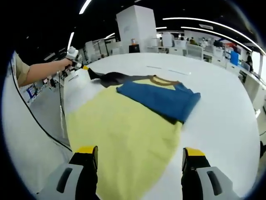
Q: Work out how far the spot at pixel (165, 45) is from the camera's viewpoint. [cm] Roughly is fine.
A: roughly 196 centimeters
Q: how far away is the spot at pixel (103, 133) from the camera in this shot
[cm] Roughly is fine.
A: roughly 20 centimeters
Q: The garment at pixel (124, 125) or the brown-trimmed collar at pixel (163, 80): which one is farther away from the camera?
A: the brown-trimmed collar
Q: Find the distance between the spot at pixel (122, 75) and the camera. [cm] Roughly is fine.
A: roughly 45 centimeters
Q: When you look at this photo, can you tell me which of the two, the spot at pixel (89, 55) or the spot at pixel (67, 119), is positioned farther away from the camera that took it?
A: the spot at pixel (89, 55)
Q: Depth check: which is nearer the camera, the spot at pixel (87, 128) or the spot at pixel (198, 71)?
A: the spot at pixel (87, 128)
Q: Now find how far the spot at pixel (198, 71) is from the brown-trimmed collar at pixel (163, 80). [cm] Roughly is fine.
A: roughly 29 centimeters
